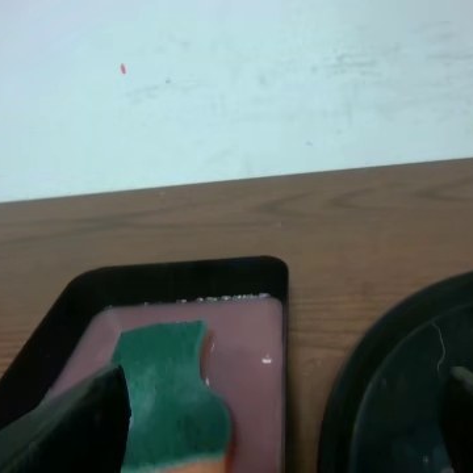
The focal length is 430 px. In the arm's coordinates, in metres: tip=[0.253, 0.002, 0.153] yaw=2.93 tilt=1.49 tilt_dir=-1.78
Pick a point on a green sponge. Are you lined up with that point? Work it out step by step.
Green sponge: at (180, 422)
Spot straight below the gripper: below the image
Error right in the image ≈ -0.070 m
Error up in the image ≈ 0.089 m
Image right, in the arm's axes = (cos(yaw), sin(yaw)) = (cos(2.93), sin(2.93)) = (-0.978, 0.210)
Image up, in the arm's axes = (-sin(yaw), cos(yaw)) = (-0.210, -0.978)
Move = error right * image right + error up * image up = -0.070 * (-0.978, 0.210) + 0.089 * (-0.210, -0.978) = (0.050, -0.102) m
New position = tip + move = (0.253, 0.002) + (0.050, -0.102) = (0.303, -0.100) m
Length of the move = sqrt(0.050^2 + (-0.102)^2) = 0.114 m
Lined up (within 0.02 m)? 0.114 >= 0.02, so no
